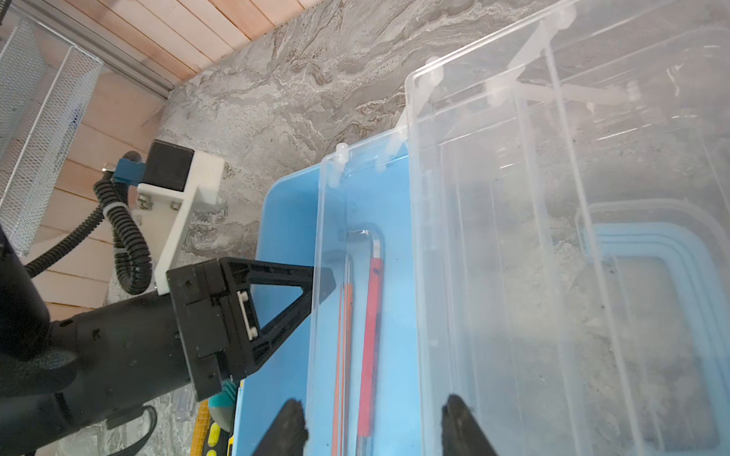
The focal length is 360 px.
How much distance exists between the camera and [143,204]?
0.220 m

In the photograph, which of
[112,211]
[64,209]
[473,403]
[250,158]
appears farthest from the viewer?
[64,209]

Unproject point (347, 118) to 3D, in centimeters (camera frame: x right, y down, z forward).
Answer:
(-1.9, -11.5, 39.1)

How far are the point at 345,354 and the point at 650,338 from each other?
205mm

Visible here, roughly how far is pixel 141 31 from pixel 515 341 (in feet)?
2.595

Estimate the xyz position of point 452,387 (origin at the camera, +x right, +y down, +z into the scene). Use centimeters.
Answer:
(6.1, 10.3, 24.8)

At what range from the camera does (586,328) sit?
21.2 centimetres

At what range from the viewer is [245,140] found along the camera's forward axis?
50.7 cm

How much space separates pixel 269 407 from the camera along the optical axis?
274mm

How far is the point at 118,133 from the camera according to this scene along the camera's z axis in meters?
0.728

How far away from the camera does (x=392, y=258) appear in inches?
11.93

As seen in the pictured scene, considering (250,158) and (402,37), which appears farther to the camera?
(250,158)

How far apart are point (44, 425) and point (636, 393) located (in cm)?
30.0

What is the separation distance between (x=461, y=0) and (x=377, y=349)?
31.9 centimetres

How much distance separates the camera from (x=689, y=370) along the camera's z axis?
182 millimetres

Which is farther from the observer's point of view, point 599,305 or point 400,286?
point 400,286

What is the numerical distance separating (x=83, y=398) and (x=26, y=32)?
651mm

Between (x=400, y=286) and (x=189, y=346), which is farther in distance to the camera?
(x=400, y=286)

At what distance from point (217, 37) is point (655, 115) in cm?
66.9

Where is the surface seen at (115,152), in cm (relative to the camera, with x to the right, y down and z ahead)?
(-51.1, -14.7, 72.4)

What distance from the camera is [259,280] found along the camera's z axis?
22.8 cm

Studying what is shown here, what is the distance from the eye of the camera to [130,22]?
0.642 m

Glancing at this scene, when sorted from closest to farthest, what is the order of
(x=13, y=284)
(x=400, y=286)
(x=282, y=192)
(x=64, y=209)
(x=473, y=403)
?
(x=13, y=284) → (x=473, y=403) → (x=400, y=286) → (x=282, y=192) → (x=64, y=209)
